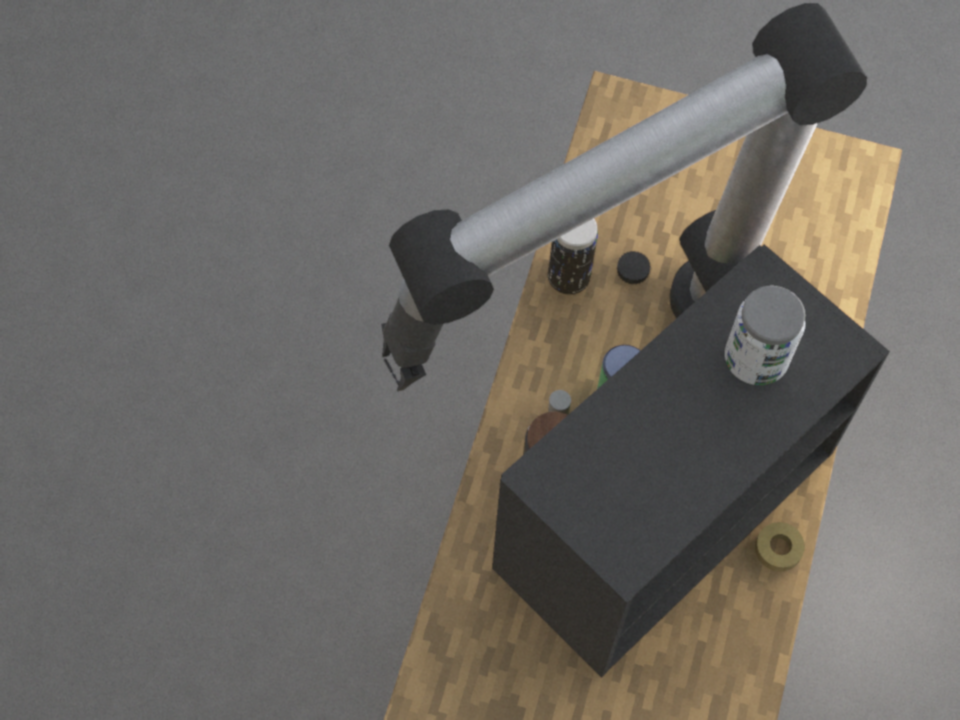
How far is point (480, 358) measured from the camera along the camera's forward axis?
10.636 ft

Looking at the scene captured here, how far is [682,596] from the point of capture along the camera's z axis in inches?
91.83

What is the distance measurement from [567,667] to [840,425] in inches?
20.13

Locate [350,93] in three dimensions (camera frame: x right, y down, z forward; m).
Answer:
(-0.272, -0.559, 3.503)

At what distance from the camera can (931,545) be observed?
3.097 meters

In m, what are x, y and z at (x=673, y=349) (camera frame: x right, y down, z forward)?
(0.247, -0.013, 2.131)

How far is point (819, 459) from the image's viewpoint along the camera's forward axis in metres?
2.428

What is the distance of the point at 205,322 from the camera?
128.40 inches

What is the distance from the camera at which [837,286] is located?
2566 mm

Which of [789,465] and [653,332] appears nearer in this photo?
[789,465]

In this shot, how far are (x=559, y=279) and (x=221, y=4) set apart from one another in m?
1.433

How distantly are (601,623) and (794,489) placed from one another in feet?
1.447

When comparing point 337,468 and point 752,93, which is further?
point 337,468

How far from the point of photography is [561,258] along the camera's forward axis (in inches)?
96.54

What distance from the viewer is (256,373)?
126.62 inches

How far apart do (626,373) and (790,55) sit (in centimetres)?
44.1

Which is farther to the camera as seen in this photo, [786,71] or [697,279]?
[697,279]
